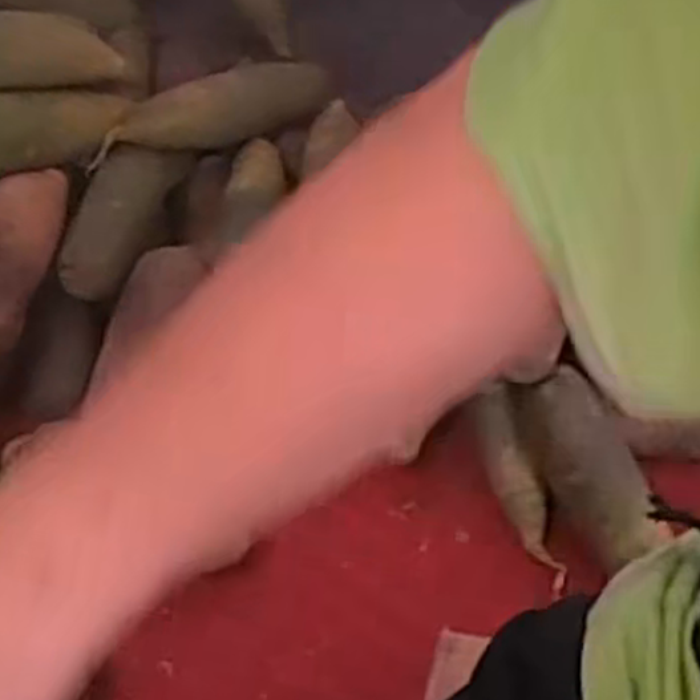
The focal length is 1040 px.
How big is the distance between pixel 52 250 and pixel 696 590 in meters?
0.505

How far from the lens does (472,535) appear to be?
723mm

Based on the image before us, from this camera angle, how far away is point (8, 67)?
28.13 inches

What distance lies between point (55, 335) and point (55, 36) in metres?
0.209

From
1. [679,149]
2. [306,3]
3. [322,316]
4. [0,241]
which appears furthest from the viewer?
[306,3]

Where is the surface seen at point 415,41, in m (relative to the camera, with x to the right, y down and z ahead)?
(0.067, -0.322, 1.110)

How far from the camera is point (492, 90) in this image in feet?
0.839

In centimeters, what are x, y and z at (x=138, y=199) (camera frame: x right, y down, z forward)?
(-15.4, -10.9, 75.6)

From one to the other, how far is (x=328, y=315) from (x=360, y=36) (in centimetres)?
87.6

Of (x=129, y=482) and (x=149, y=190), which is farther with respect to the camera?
(x=149, y=190)

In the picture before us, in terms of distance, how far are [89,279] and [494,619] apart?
0.366 m

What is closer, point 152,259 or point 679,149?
point 679,149

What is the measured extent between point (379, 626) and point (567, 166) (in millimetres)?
509

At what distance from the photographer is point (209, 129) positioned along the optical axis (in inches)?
31.41

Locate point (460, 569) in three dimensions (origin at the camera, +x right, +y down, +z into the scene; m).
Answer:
(0.076, 0.152, 0.717)

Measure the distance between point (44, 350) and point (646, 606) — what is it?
1.669 feet

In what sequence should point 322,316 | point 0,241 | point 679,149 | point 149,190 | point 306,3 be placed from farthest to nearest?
point 306,3 → point 149,190 → point 0,241 → point 322,316 → point 679,149

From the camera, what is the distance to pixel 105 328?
74.7 cm

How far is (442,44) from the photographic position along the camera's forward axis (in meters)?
1.112

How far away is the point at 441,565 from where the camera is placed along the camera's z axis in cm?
71.5

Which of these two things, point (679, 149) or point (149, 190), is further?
point (149, 190)

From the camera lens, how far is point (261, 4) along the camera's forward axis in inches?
40.10

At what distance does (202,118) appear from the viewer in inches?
31.21
